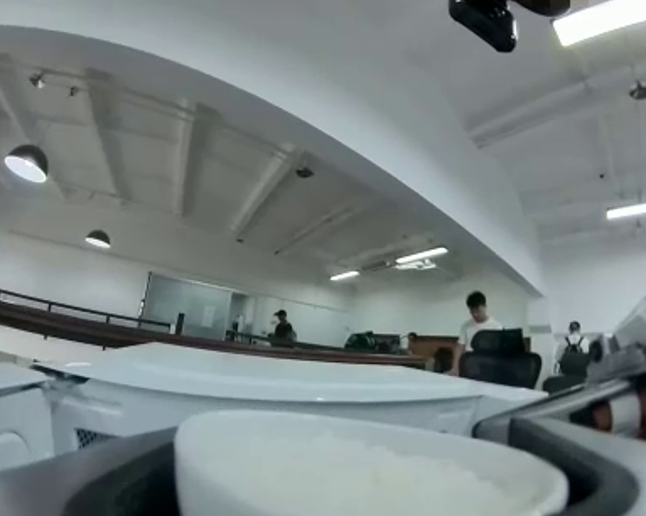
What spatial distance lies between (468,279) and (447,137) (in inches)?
131.08

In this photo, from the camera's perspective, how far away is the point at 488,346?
127.8cm

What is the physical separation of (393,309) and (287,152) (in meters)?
3.819

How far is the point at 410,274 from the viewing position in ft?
17.916

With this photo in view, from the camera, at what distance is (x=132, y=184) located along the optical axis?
4.760 metres

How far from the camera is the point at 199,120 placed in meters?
3.331

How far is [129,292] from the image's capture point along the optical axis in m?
4.987

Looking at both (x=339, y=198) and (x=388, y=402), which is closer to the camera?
(x=388, y=402)

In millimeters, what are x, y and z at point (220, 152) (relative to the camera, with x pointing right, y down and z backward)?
(-1651, -1699, -3962)

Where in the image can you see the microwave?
(240, 375)

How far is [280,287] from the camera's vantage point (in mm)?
6193

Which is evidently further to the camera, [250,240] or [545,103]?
[250,240]

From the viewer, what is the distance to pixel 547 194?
3.114m

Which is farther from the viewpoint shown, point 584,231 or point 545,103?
point 584,231

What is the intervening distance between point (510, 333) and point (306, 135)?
1.650m

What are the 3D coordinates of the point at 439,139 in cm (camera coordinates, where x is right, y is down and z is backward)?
(104.0, -113.9, -215.4)

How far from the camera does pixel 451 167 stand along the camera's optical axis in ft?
7.089

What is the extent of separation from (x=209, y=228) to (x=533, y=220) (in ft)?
22.144
